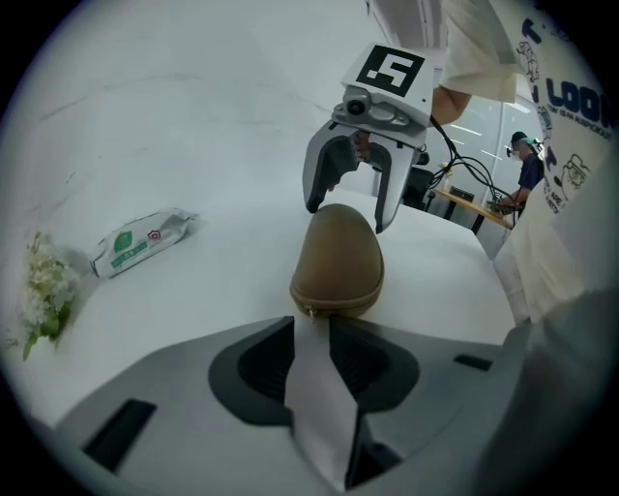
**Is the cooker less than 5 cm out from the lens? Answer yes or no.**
I don't see a cooker.

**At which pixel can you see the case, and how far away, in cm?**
(338, 261), 11 cm

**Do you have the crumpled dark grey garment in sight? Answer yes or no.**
No

